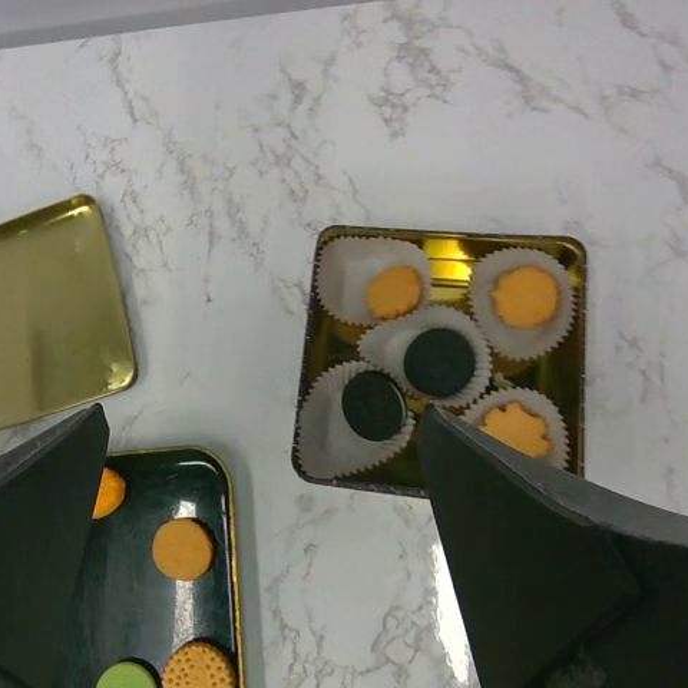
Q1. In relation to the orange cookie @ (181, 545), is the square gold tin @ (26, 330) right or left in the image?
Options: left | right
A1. left

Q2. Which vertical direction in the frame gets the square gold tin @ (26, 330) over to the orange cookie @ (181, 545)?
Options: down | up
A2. down

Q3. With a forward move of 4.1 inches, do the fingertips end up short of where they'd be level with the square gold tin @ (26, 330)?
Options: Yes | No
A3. Yes

